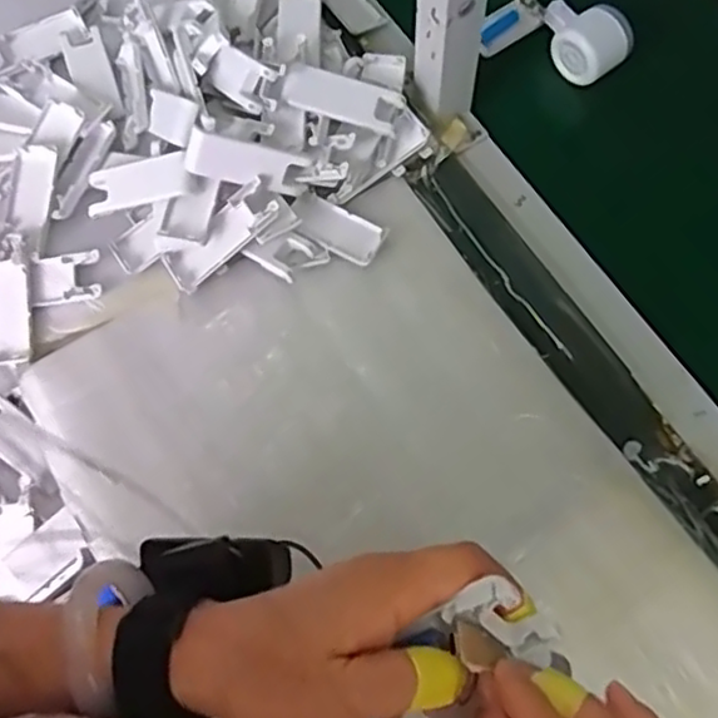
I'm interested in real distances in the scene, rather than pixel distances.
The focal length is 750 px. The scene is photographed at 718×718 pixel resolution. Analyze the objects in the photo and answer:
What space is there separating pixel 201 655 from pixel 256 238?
14.53 inches

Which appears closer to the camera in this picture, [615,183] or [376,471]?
[376,471]

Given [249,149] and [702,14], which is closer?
[249,149]

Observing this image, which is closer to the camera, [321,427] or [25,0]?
[321,427]

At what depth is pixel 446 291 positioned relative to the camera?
608 mm

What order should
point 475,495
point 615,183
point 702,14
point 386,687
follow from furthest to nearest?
1. point 615,183
2. point 702,14
3. point 475,495
4. point 386,687

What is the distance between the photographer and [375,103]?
62.2 cm

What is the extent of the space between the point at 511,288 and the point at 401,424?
0.492 ft

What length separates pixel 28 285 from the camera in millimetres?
619

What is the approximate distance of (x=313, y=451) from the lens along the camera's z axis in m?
0.60

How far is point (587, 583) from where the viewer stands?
54.9 centimetres

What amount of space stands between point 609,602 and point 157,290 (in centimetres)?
42.0

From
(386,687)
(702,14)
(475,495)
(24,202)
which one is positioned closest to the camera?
(386,687)

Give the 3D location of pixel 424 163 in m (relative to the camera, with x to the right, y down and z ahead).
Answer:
(0.059, -0.176, 0.662)

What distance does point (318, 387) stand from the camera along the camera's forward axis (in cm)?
60.6

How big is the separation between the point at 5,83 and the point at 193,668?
58.7 centimetres

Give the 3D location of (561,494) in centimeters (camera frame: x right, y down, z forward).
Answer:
(14.9, 9.8, 56.2)

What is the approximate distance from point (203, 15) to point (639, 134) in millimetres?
484

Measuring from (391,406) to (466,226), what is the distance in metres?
0.18

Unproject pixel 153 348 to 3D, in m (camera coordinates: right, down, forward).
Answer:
(-0.167, -0.009, 0.618)

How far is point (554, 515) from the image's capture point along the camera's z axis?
0.56 meters

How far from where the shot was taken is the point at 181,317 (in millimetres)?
619

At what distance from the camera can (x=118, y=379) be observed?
2.014 ft
